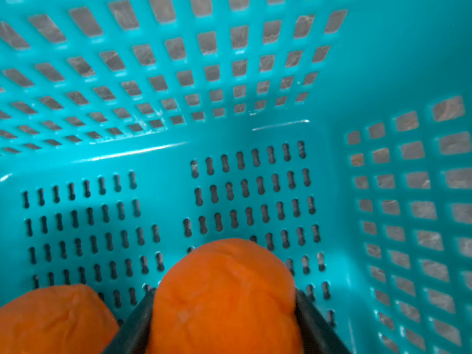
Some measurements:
**Are my fingertips within 1 centimeter of the orange @ <203, 319>? Answer yes or no.**
no

